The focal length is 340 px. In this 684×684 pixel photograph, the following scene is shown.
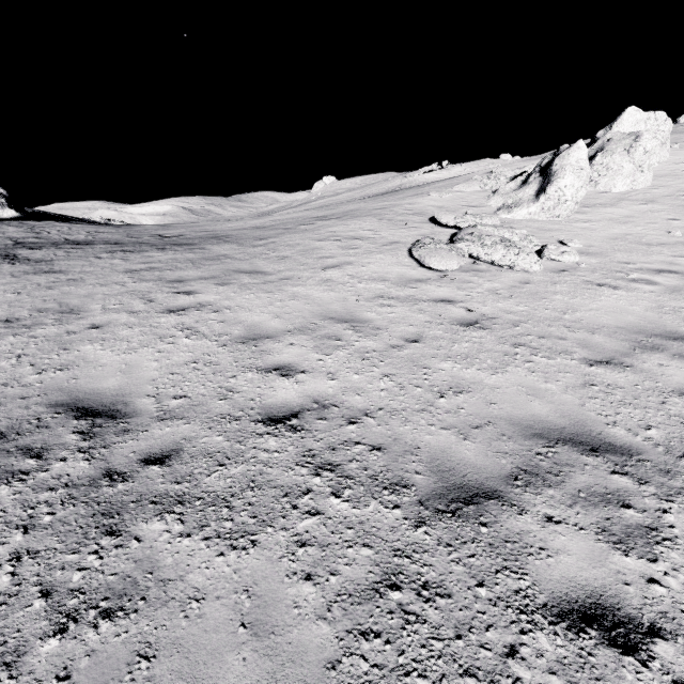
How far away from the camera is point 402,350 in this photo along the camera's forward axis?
5.64 meters

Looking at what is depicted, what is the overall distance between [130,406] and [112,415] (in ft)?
0.71

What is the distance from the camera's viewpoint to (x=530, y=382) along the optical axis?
4887 millimetres

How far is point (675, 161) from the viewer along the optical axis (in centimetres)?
1591

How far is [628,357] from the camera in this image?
552 centimetres

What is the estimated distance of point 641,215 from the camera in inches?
485

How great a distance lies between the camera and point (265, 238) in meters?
13.0

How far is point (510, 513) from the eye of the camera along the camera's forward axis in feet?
9.96

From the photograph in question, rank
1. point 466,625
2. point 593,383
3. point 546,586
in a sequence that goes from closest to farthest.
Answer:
point 466,625 < point 546,586 < point 593,383

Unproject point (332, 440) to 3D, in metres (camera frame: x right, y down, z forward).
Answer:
(-0.10, 1.12, 3.86)

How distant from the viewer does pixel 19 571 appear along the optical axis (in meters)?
2.57

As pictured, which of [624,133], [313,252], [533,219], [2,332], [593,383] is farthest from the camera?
[624,133]

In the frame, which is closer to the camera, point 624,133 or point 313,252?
point 313,252

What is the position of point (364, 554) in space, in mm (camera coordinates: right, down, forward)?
(181, 1676, 2701)

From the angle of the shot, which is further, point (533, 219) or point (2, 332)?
point (533, 219)

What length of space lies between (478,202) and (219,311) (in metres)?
12.8

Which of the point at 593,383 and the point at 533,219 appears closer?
the point at 593,383

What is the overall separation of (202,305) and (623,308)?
28.8 feet

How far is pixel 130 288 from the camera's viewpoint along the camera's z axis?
8.41 m

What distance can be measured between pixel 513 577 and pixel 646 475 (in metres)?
2.06

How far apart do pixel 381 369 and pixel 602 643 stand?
11.5 ft

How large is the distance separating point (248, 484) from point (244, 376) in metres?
1.98

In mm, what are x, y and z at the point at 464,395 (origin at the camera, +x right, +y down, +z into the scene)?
(1651, 728, 4613)
